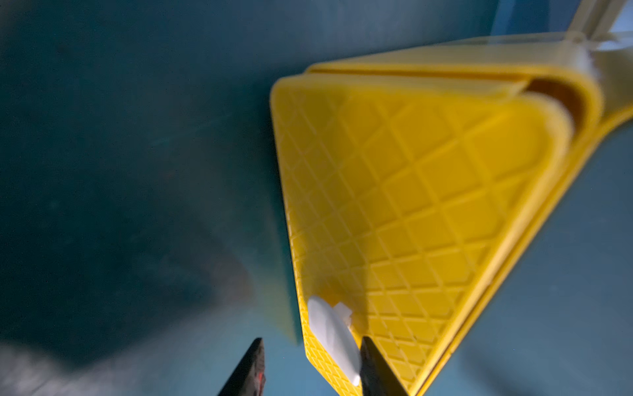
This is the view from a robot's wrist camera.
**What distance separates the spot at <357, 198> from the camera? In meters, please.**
about 0.068 meters

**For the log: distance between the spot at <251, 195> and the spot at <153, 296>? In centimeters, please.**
about 4.3 centimeters

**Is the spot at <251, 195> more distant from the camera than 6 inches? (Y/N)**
N

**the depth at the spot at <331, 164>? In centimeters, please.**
about 6.9 centimeters

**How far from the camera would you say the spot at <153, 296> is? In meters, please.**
about 0.070 meters

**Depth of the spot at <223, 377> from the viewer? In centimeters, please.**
about 11.1 centimeters

